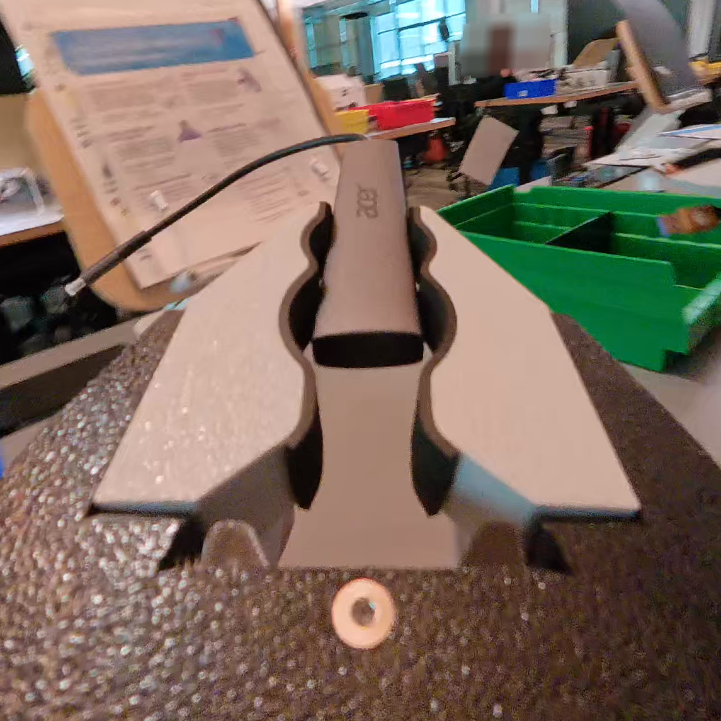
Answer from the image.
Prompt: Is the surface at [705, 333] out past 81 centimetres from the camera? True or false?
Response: false

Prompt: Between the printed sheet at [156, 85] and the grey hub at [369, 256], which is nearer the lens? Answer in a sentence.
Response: Of the grey hub at [369, 256] and the printed sheet at [156, 85], the shallower in depth is the grey hub.

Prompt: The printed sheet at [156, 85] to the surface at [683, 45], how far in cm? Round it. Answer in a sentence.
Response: The segment joining the printed sheet at [156, 85] and the surface at [683, 45] has a length of 135 centimetres.

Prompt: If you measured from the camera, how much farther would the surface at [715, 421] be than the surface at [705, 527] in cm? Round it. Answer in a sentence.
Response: The additional distance from the camera to the surface at [715, 421], beyond the surface at [705, 527], is 31 centimetres.

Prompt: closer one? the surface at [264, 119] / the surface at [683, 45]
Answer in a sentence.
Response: Of the two, the surface at [264, 119] and the surface at [683, 45], the one nearest the camera is the surface at [264, 119].

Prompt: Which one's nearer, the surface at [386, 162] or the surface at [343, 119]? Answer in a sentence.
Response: Of the surface at [386, 162] and the surface at [343, 119], the camera is closer to the surface at [386, 162].

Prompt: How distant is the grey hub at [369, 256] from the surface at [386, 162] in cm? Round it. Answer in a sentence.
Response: The segment joining the surface at [386, 162] and the grey hub at [369, 256] has a length of 5 centimetres.

